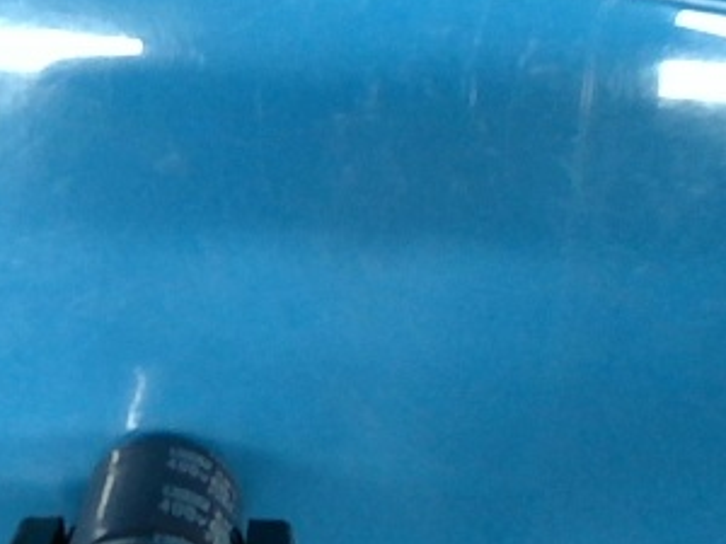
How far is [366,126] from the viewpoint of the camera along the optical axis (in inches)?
6.45

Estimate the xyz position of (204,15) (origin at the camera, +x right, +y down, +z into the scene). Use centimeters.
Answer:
(-2.7, -4.4, 15.6)

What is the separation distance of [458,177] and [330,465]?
57 mm

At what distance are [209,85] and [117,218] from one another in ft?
0.09

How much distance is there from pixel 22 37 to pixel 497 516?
0.398ft

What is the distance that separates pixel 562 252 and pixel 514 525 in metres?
0.05

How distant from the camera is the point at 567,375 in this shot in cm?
17.7

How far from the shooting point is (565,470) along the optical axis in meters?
0.18

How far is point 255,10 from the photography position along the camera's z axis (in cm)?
15.8

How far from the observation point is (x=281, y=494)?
0.17 meters

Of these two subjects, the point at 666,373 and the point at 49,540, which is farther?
the point at 666,373

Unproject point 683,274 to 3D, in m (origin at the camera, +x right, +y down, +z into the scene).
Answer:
(0.056, 0.000, 0.177)

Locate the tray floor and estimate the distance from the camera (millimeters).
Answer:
(395, 269), 169 millimeters

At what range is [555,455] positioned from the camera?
180 millimetres

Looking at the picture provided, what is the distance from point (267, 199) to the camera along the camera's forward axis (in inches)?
6.43

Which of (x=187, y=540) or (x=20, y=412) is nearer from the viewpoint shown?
(x=187, y=540)

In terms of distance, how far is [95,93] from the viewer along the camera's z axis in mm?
156
